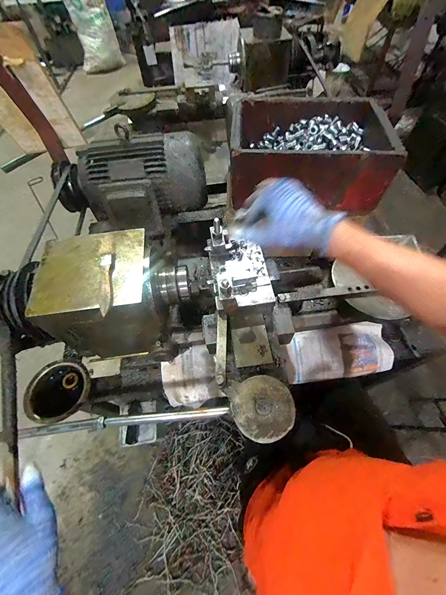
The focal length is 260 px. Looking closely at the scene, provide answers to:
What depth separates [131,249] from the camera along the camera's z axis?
430mm

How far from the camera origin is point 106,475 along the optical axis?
112.9 centimetres

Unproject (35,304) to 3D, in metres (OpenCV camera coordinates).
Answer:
(-0.279, 0.010, 0.381)

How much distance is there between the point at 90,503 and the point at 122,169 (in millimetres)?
1305

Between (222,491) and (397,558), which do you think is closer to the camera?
(397,558)

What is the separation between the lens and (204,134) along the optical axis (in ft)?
4.499

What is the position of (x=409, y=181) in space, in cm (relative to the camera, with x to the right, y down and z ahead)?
(146.0, -91.2, 201.0)

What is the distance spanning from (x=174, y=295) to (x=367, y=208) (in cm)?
51.6

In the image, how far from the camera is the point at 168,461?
3.634 feet

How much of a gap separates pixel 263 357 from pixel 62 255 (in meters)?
0.387

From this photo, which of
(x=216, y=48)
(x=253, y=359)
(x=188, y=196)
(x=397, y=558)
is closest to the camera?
(x=397, y=558)

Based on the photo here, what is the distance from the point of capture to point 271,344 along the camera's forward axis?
0.493 m

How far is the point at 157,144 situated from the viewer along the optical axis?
0.614m

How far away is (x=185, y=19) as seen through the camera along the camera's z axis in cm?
202.2

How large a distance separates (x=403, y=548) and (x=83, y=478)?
1.352m

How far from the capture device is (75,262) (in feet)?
1.359

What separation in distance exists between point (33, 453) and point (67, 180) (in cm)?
112.2

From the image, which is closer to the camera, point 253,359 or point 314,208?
point 314,208

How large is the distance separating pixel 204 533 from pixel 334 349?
93.9 cm

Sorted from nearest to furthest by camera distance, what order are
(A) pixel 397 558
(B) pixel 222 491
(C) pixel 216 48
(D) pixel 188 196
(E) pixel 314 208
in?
(A) pixel 397 558 < (E) pixel 314 208 < (D) pixel 188 196 < (B) pixel 222 491 < (C) pixel 216 48

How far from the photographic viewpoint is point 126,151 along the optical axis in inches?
24.30

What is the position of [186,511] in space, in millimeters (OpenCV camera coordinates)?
(-144, 855, 1026)

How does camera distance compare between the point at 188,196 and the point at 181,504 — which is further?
the point at 181,504
